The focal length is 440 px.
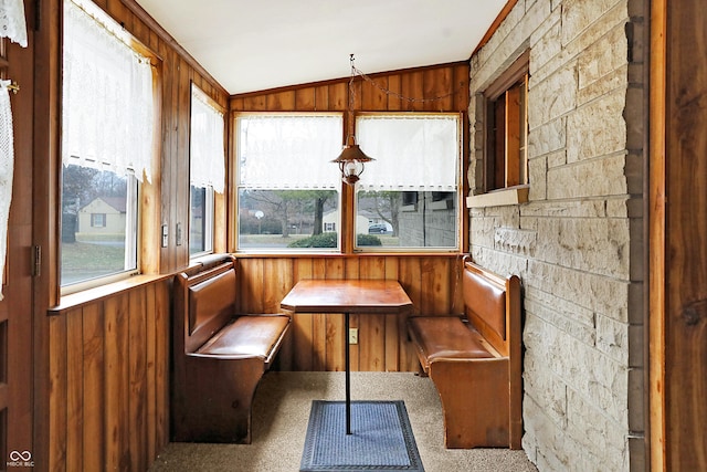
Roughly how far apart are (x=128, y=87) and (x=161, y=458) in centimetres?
188

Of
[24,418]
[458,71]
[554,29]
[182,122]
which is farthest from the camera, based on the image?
[458,71]

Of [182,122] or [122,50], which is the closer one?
[122,50]

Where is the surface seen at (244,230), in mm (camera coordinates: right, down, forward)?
(-884, -45, 3607)

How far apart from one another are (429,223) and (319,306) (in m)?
1.46

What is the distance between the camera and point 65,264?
177 centimetres

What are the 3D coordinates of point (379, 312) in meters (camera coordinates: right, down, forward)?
(0.14, 0.42, 2.46)

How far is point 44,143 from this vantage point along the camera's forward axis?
1.51 metres

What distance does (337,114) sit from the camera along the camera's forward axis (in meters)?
3.51

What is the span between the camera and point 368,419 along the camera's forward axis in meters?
2.71

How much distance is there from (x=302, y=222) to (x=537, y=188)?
1931 mm

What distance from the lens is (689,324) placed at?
4.69ft

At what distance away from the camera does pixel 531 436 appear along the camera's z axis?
2.32 metres

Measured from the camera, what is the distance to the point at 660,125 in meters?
1.44

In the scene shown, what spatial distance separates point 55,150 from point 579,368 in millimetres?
2165

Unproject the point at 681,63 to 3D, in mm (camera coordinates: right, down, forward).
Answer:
(1058, -557, 1435)

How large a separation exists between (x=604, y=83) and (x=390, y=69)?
6.66ft

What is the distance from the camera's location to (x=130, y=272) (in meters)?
2.27

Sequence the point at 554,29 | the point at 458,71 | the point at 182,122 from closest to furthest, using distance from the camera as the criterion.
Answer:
the point at 554,29 → the point at 182,122 → the point at 458,71

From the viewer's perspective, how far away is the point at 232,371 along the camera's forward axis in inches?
96.9

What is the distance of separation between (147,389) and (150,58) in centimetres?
170

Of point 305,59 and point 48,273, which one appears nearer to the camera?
point 48,273

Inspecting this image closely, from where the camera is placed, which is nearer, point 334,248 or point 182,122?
point 182,122
